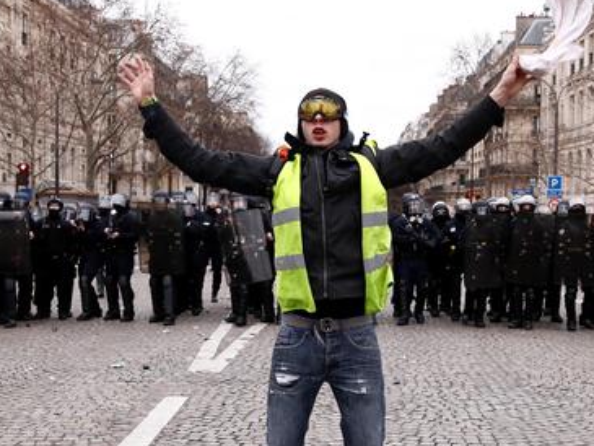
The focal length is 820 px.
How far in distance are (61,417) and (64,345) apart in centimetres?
409

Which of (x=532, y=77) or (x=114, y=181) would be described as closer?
(x=532, y=77)

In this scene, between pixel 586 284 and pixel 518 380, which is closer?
pixel 518 380

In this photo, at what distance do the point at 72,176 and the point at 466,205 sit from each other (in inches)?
2029

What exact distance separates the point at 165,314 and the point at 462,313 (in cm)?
531

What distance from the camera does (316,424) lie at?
6.18 meters

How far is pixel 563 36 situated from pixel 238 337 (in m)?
8.05

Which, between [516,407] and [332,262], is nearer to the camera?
[332,262]

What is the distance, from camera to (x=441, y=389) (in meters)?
7.61

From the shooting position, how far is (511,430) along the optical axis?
6.12 m

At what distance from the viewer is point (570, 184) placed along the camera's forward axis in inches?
2250

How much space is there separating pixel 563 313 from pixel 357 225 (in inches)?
516

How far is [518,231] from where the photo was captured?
12575mm

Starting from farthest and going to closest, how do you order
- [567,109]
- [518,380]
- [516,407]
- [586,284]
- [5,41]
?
[567,109]
[5,41]
[586,284]
[518,380]
[516,407]

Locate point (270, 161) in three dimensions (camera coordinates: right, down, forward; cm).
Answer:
(-12, -28, 384)

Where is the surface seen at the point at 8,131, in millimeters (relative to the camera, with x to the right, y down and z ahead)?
(-13903, -4435, 40707)

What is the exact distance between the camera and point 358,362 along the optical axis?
140 inches

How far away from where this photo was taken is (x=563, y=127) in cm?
6143

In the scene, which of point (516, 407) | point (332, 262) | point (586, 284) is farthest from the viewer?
point (586, 284)

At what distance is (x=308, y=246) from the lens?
11.8ft

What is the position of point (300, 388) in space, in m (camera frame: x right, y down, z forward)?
(0.02, 0.72, 3.56)

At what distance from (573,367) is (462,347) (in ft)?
5.46

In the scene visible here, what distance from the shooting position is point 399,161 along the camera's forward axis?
3748 mm
